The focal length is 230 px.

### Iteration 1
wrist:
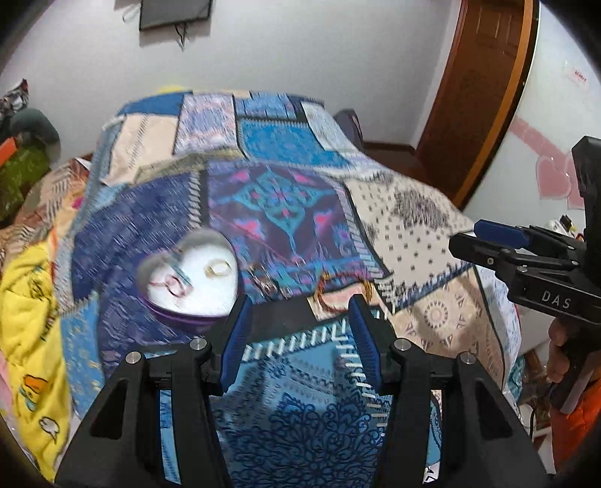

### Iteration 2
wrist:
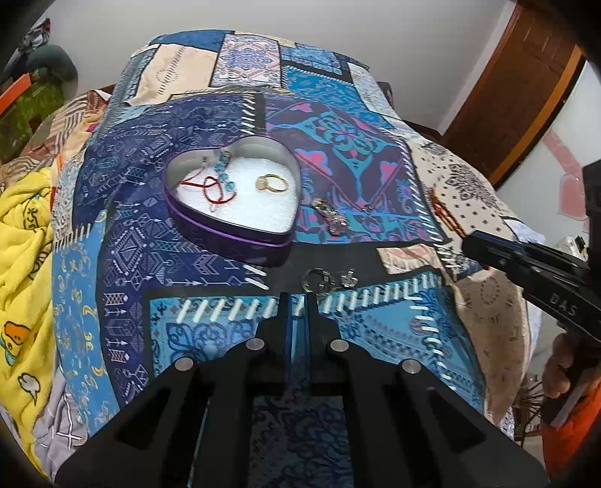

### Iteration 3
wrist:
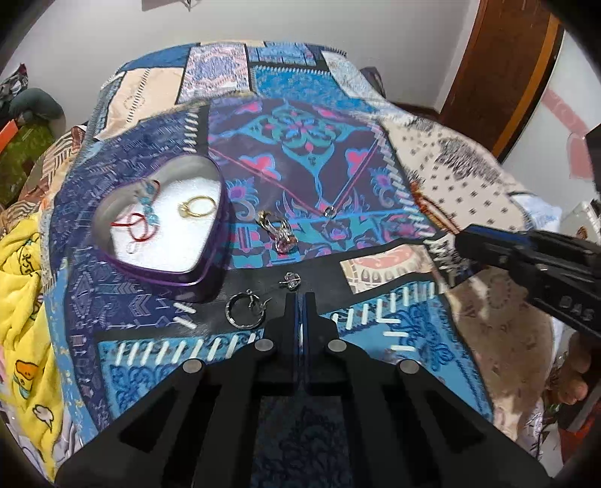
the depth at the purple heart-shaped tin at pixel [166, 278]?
Approximately 9.9 cm.

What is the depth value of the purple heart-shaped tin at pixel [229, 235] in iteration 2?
Looks like 12.6 cm.

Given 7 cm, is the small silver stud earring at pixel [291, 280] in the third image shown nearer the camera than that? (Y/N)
N

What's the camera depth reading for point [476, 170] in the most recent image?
I'd estimate 19.5 cm.

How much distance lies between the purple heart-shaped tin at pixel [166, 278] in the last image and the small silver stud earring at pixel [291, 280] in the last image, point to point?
7.7 cm or so.

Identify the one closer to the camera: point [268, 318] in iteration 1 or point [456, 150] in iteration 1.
The closer one is point [268, 318] in iteration 1.

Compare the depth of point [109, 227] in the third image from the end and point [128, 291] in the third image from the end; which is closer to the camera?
point [128, 291] in the third image from the end

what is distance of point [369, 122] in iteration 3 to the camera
24.1 cm, roughly.

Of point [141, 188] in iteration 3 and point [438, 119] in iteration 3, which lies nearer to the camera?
Point [141, 188] in iteration 3, it seems.

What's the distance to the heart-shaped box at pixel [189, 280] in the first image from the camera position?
It's about 18.5 cm away.

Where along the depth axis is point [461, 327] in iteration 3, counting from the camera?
Roughly 13.7 cm from the viewpoint.

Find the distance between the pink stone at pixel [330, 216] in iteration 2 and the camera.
Estimated at 19.7 cm.

